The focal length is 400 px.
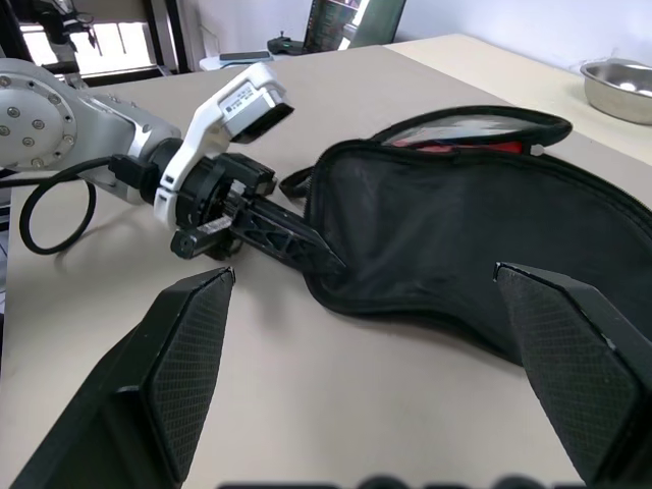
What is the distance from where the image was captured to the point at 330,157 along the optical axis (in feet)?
1.108

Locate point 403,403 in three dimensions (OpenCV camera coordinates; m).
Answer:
(0.044, 0.086, 0.217)

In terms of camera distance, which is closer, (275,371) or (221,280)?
(221,280)

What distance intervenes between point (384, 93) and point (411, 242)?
33.4 centimetres

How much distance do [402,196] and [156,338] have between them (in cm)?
27.8

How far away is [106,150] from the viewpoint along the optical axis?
0.860 ft

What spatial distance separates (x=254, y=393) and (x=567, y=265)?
0.812 feet

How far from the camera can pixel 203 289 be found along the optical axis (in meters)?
0.083

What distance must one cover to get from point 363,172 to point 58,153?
218 mm

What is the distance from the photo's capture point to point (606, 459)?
6.4 cm

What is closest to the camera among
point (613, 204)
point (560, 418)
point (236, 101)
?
point (560, 418)

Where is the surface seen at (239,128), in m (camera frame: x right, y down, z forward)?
(-0.053, -0.075, 0.254)

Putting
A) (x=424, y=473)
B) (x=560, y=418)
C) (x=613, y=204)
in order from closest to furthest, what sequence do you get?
(x=560, y=418) < (x=424, y=473) < (x=613, y=204)

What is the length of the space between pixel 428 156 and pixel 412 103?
0.758ft

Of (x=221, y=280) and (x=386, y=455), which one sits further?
(x=386, y=455)

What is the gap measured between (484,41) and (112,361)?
3.054 feet

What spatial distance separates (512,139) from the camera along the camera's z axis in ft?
1.137

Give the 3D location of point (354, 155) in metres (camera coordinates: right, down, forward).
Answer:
(0.026, -0.077, 0.339)

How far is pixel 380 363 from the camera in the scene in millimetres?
235

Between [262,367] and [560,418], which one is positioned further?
[262,367]

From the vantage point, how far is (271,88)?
246mm

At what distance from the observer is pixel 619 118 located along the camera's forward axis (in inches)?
21.32

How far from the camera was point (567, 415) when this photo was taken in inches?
2.93
